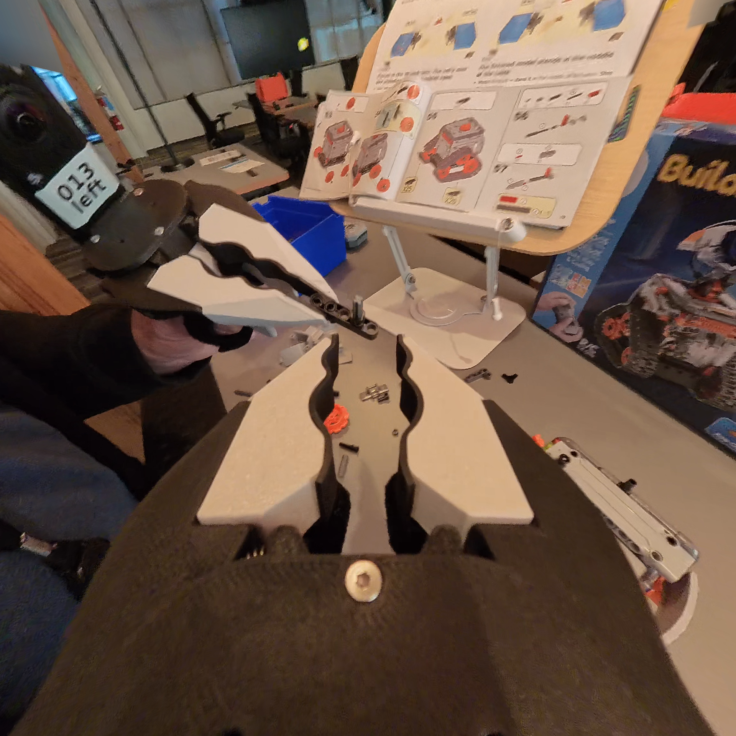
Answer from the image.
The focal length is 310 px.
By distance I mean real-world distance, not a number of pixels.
1. I'm wondering how far pixel (237, 137) is from pixel (695, 565). Answer in a sentence.
They're about 5505 millimeters apart.
2. ok so pixel (371, 367) and pixel (695, 565), which one is further away from the camera in this shot
Answer in a sentence.
Pixel (371, 367) is deeper.
3. From where this photo was taken, how far away is pixel (413, 0)? Answer in a sentence.
It's about 364 millimeters away.
4. From where this photo was taken, how far away is pixel (569, 255)? Tell me briefly.
363 millimeters or so.
